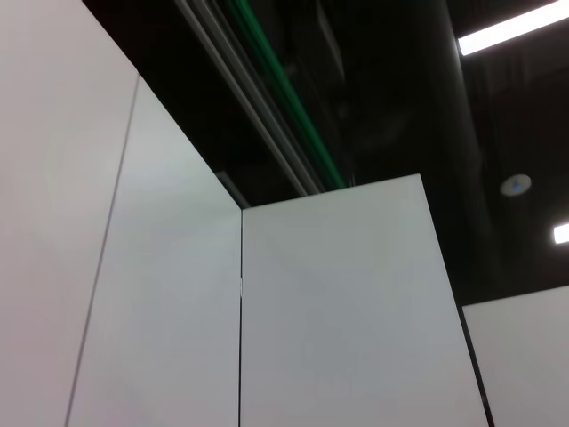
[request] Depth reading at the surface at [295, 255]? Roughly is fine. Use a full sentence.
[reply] Relative to the camera, the surface at [295, 255] sits at a depth of 108 centimeters.
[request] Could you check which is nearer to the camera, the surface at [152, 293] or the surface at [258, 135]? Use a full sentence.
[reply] Weighing the surface at [152, 293] against the surface at [258, 135] for camera distance, the nearer is the surface at [152, 293].
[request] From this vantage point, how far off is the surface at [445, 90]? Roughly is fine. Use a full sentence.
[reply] Measured from the camera, the surface at [445, 90] is 306 centimeters away.
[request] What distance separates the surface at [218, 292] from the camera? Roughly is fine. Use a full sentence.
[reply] The image puts the surface at [218, 292] at a depth of 95 centimeters.
